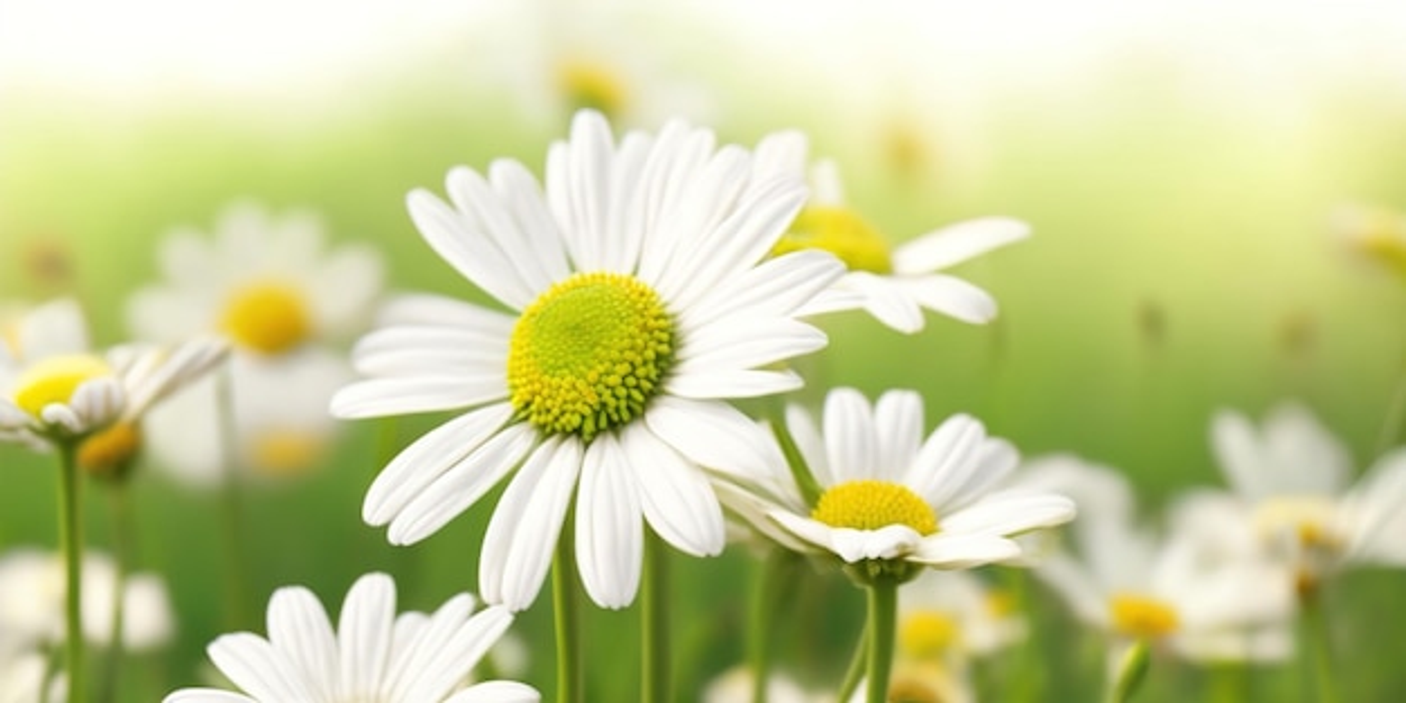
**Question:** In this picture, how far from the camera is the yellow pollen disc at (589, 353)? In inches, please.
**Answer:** 11.5 inches.

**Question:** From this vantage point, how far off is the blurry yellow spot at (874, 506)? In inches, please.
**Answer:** 11.6 inches.

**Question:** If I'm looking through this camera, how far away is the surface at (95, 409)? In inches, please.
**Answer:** 12.4 inches.

